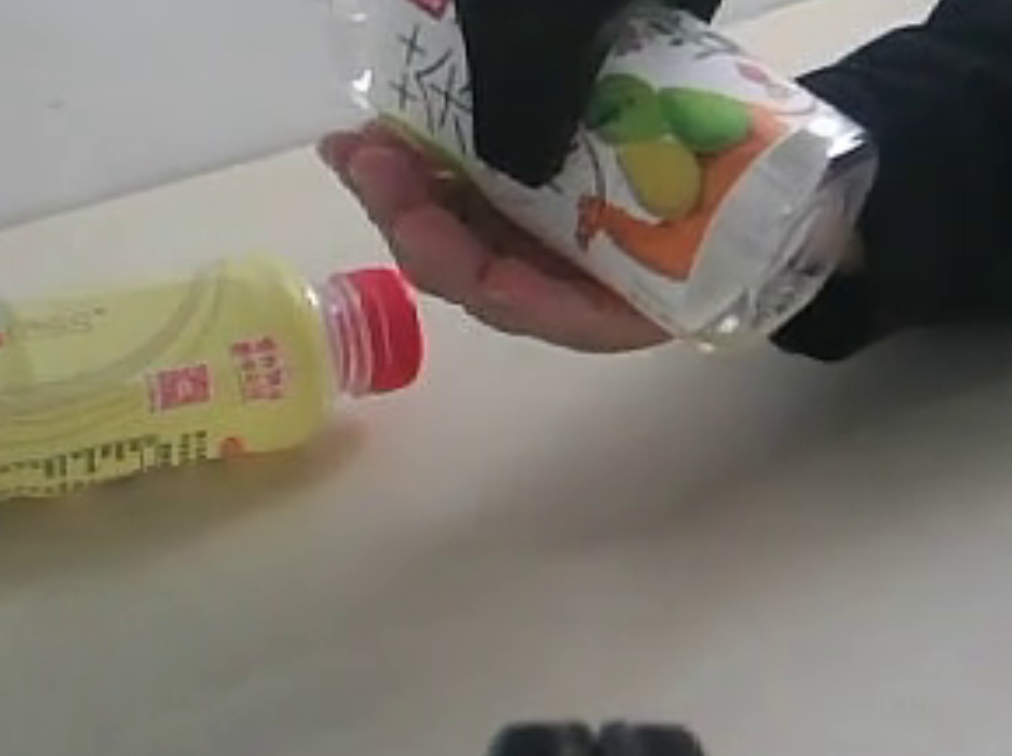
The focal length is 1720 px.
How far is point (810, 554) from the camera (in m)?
0.515
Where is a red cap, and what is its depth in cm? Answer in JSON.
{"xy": [376, 327], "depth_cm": 53.8}
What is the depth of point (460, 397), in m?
0.585
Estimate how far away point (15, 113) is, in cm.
66.0
